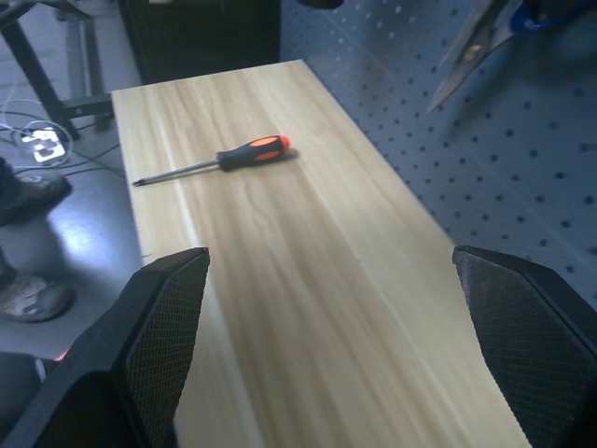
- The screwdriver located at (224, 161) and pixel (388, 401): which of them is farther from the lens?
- The screwdriver located at (224, 161), by depth.
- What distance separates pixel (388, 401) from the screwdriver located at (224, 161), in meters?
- approx 0.304 meters
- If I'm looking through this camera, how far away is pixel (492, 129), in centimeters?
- Somewhere near 31.9 centimeters.
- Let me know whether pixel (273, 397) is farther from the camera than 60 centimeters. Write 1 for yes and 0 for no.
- 0
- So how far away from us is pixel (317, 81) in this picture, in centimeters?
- Maybe 59.4 centimeters.
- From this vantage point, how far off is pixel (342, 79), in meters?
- It's about 0.534 meters away.
